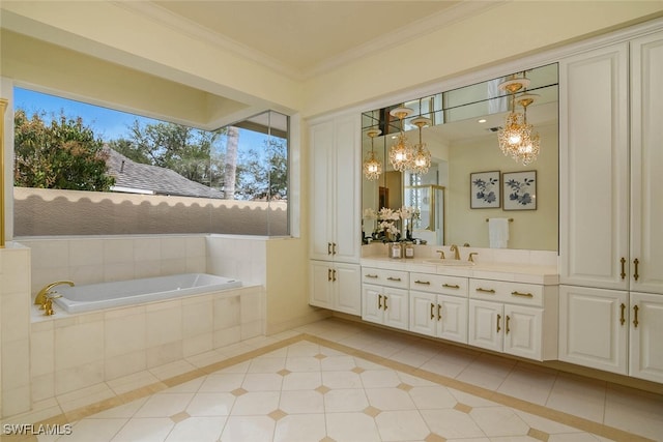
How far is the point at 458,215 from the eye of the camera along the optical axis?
3361mm

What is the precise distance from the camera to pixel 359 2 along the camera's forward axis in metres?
2.62

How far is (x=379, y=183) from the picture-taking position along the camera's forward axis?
3779 mm

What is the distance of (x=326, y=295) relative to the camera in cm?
381

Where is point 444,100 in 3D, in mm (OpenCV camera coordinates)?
(1065, -1129, 3107)

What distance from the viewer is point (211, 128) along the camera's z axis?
15.5ft

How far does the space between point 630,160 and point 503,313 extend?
131cm

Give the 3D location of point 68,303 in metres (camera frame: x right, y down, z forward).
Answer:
(-1.97, 0.62, 2.48)

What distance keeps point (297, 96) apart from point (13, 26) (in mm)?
2427

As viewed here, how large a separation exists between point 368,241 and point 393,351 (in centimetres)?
118

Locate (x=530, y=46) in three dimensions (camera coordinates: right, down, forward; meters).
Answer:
(1.44, -1.26, 2.39)

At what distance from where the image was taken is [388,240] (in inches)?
152

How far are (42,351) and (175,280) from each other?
1.79 m

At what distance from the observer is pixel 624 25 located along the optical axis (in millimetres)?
2094

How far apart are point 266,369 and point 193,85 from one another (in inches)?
104

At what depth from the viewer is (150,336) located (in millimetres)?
2738

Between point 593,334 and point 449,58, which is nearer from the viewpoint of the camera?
point 593,334

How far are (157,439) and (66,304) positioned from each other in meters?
1.34

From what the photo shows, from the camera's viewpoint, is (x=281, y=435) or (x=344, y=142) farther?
(x=344, y=142)

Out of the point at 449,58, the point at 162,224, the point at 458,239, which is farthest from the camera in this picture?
the point at 162,224

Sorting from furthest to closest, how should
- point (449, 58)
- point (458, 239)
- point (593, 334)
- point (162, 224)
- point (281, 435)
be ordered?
point (162, 224), point (458, 239), point (449, 58), point (593, 334), point (281, 435)

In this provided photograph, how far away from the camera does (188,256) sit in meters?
4.27

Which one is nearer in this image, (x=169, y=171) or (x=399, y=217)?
(x=399, y=217)
